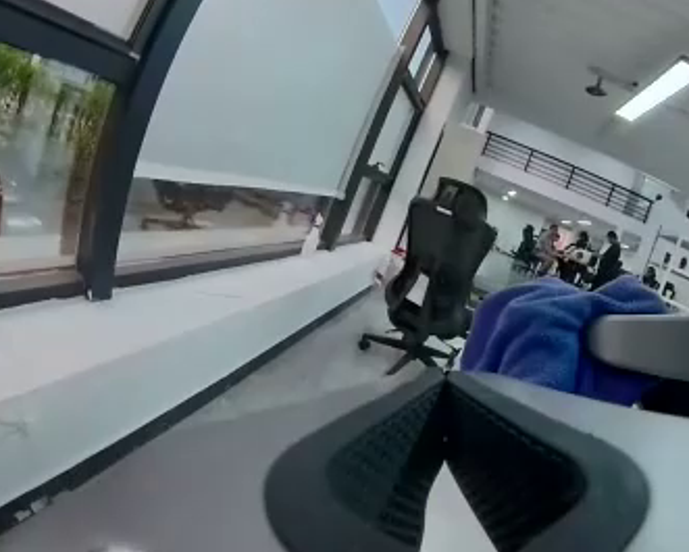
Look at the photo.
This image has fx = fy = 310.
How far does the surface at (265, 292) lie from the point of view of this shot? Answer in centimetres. approximately 144.8 cm
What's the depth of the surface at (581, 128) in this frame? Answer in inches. approximately 121.4 in
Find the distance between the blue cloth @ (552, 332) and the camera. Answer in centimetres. approximately 12.8 cm
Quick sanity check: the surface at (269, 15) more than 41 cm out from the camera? yep
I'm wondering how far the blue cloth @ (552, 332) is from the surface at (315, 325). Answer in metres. approximately 1.958 m
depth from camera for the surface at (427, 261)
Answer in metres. approximately 1.592 m
